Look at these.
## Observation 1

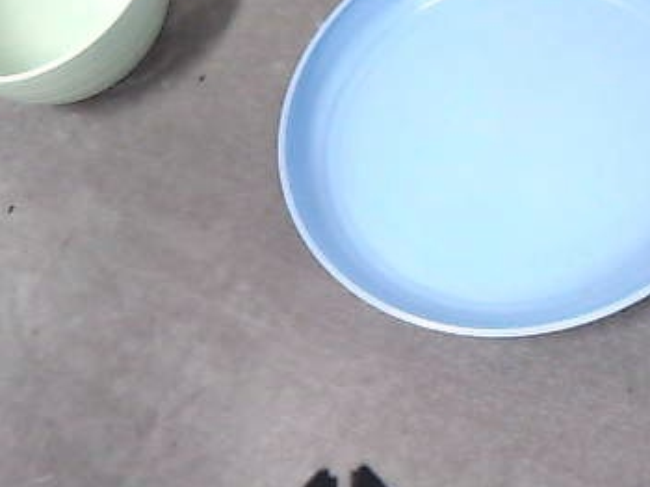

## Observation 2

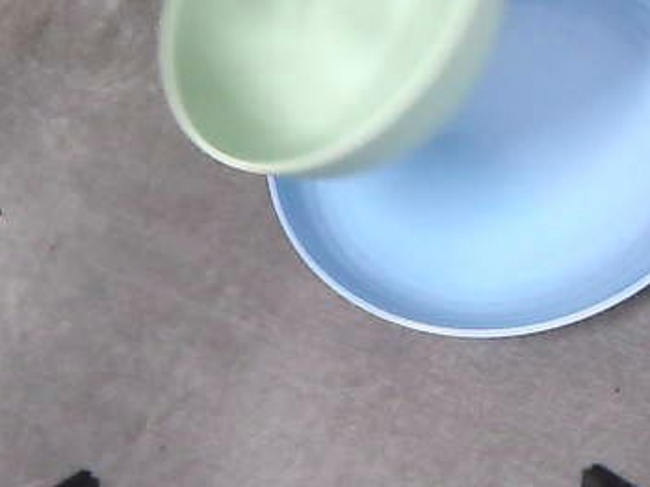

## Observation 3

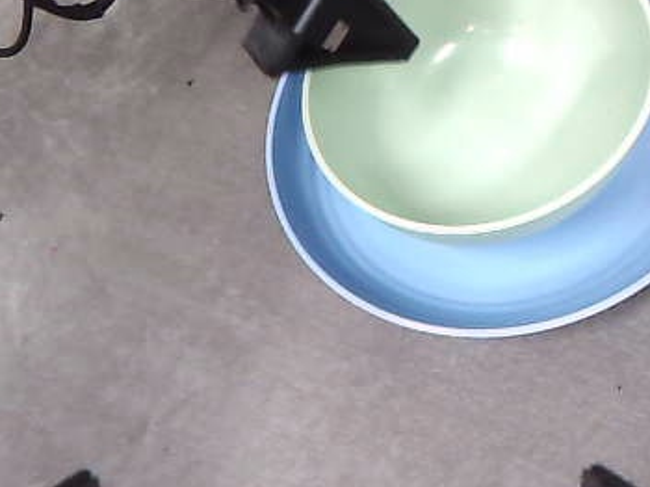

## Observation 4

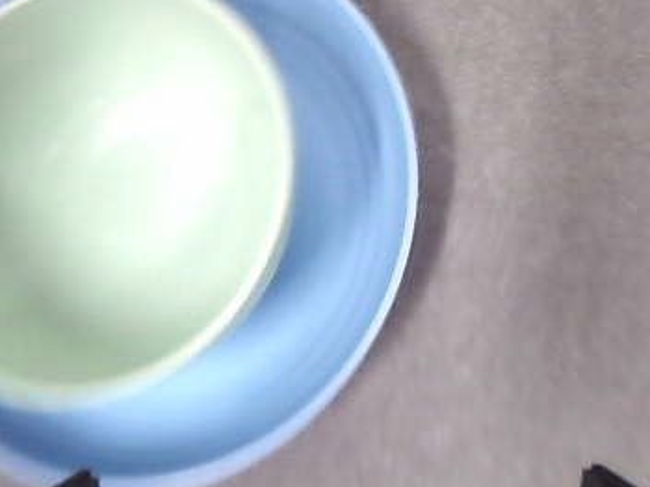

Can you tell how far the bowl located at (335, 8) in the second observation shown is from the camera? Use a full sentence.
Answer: The distance between the lens and the bowl located at (335, 8) in the second observation shown is 35.5 cm.
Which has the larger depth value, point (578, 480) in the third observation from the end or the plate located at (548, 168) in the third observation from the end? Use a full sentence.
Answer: Looking at point (578, 480) in the third observation from the end and the plate located at (548, 168) in the third observation from the end, the one further back is the plate located at (548, 168) in the third observation from the end.
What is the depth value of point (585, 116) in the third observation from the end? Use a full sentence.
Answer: Point (585, 116) in the third observation from the end sits 36.6 cm from the camera.
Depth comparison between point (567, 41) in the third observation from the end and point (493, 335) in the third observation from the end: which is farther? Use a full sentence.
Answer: Of point (567, 41) in the third observation from the end and point (493, 335) in the third observation from the end, the one sitting further away is point (567, 41) in the third observation from the end.
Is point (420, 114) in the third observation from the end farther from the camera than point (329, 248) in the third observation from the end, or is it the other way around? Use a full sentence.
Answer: Given point (420, 114) in the third observation from the end and point (329, 248) in the third observation from the end, the farther one from the lens is point (329, 248) in the third observation from the end.
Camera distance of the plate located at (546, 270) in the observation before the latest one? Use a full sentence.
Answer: From the look of it, the plate located at (546, 270) in the observation before the latest one is 34.2 cm from the camera.
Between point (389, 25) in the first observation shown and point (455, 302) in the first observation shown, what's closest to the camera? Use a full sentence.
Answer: Between point (389, 25) in the first observation shown and point (455, 302) in the first observation shown, the one that comes first in depth is point (455, 302) in the first observation shown.
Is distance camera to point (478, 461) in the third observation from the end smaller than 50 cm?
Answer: yep
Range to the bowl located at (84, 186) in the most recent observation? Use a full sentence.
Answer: From where the picture was taken, the bowl located at (84, 186) in the most recent observation is about 32.6 cm away.
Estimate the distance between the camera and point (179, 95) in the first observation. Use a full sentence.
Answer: The depth at point (179, 95) in the first observation is 44.5 cm.
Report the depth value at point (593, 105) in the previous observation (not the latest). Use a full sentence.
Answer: Measured from the camera, point (593, 105) in the previous observation (not the latest) is 36.2 cm away.
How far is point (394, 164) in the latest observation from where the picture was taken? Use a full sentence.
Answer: Point (394, 164) in the latest observation sits 28.9 cm from the camera.
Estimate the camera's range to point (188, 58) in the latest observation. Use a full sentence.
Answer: The distance from the camera to point (188, 58) in the latest observation comes out to 29.6 cm.
